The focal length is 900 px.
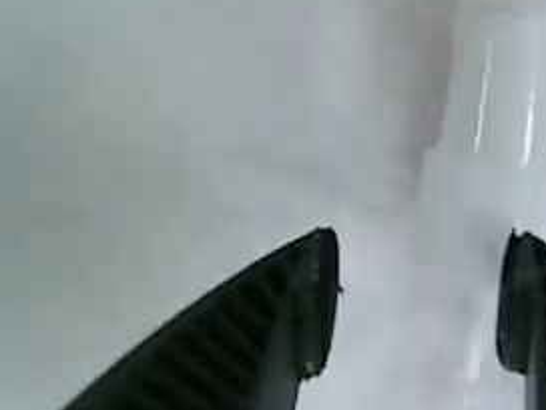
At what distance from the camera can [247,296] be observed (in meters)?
0.123

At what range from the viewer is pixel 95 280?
0.518 ft

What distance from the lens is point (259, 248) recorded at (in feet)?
0.505

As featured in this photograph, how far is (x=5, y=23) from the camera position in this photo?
0.490 ft

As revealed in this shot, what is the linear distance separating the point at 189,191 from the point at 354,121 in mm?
30

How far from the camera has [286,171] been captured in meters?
0.150

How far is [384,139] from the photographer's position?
0.148 metres

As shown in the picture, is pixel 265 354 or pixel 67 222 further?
pixel 67 222

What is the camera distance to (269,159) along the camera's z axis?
0.493 feet

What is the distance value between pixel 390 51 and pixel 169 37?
35 mm

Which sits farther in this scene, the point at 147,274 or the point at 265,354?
the point at 147,274

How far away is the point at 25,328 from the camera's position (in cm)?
16.0

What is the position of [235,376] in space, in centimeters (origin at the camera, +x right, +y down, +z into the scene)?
(-0.4, 2.0, 10.9)

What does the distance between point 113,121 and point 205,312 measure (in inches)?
1.80

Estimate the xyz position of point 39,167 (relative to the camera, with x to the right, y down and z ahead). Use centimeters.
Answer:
(-3.7, -0.6, 15.4)

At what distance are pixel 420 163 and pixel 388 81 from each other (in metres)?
0.015

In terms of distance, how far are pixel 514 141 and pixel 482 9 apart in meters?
0.022

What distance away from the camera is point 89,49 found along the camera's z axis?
14.9 cm

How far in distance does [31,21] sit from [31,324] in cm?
5.0

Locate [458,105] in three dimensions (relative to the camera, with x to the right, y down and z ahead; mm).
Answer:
(30, -16, 146)
